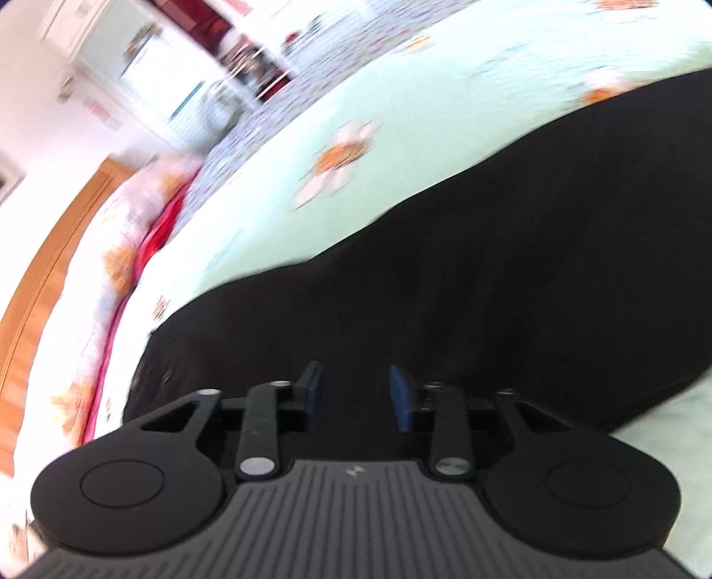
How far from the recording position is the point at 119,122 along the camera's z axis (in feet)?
5.51

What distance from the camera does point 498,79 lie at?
13.48 inches

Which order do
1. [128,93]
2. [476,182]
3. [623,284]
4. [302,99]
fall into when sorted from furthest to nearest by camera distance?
1. [128,93]
2. [302,99]
3. [476,182]
4. [623,284]

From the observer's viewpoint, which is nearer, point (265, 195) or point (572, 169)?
point (572, 169)

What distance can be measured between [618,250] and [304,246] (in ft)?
1.09

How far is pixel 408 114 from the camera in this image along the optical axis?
421mm

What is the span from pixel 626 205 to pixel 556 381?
0.13m

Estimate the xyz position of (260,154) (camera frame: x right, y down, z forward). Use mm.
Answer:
(-255, -353, 772)

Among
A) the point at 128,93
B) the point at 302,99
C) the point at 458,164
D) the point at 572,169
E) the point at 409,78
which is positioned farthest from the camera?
the point at 128,93

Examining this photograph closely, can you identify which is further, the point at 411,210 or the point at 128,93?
the point at 128,93

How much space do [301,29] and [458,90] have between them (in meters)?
2.02

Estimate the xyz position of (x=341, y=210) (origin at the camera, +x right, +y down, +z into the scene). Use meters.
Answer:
(-0.021, -0.098, 0.388)

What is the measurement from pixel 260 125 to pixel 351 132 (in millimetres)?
682

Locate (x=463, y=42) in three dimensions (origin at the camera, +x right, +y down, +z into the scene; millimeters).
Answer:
(189, -458, 459)

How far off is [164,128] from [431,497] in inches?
112.24

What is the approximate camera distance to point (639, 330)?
0.445ft

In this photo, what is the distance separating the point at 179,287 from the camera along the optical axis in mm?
654

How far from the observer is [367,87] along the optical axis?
0.58 m

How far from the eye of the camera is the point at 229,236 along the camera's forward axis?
0.59m

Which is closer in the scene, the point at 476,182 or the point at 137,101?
the point at 476,182

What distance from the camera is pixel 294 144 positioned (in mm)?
641

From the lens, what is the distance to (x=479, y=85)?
36.0 cm

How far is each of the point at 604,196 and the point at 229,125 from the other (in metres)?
2.59
